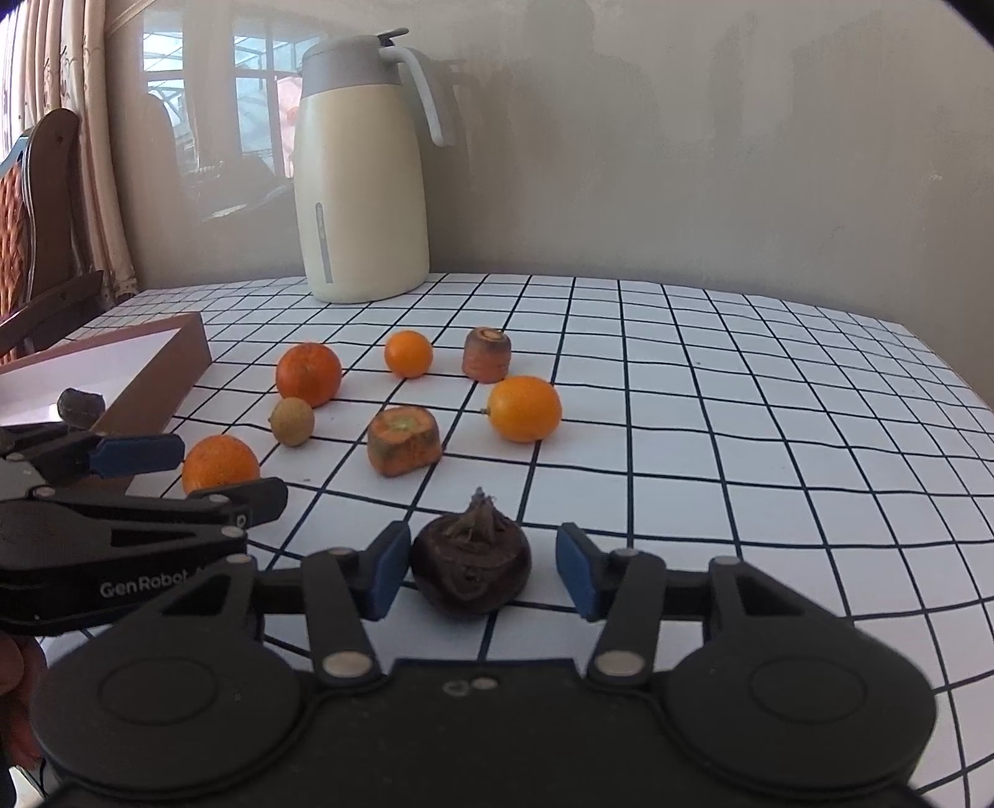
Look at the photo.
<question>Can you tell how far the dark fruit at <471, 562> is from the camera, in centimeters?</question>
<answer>12.8 cm</answer>
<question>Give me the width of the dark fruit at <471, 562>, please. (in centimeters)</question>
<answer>3.6 cm</answer>
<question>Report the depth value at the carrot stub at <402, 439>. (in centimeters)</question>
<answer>20.8 cm</answer>
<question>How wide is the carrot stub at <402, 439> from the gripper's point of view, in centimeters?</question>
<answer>3.5 cm</answer>
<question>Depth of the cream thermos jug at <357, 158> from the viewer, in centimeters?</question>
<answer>36.1 cm</answer>
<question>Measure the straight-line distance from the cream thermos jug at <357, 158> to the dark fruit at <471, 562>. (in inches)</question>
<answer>15.0 in</answer>
